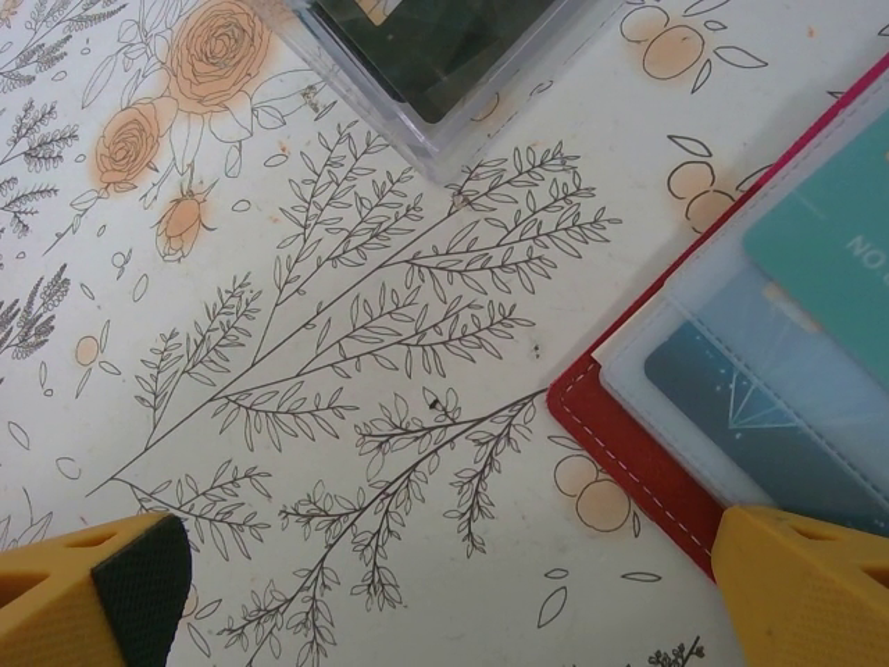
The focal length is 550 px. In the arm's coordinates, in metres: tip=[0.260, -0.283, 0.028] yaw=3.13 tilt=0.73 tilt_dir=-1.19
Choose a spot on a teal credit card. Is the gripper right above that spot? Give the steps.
Teal credit card: pixel (820, 243)
Spot straight below the gripper: (483, 523)
Gap right in the picture ≈ 0.063 m
Gap up in the picture ≈ 0.047 m
Picture right, in the arm's axes = (cos(yaw), sin(yaw)) = (cos(3.13), sin(3.13)) = (-1.000, 0.012)
Picture up, in the arm's axes = (-sin(yaw), cos(yaw)) = (-0.012, -1.000)
Move = gap right · picture right + gap up · picture up = 0.063 · (-1.000, 0.012) + 0.047 · (-0.012, -1.000) = (-0.064, -0.046) m
Goal = tip + move = (0.260, -0.283) + (-0.064, -0.046) = (0.196, -0.329) m
Length of the move = √((-0.064)² + (-0.046)²) = 0.079 m
Lined up (within 0.02 m)? 0.079 ≥ 0.02, so no
